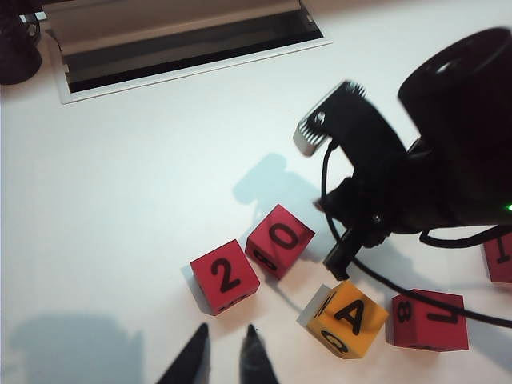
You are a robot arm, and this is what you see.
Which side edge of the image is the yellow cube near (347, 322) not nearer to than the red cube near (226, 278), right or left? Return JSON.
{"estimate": "left"}

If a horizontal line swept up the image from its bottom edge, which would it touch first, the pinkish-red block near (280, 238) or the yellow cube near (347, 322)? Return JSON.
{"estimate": "the yellow cube"}

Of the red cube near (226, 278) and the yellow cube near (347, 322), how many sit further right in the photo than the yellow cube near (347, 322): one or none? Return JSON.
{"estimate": "none"}

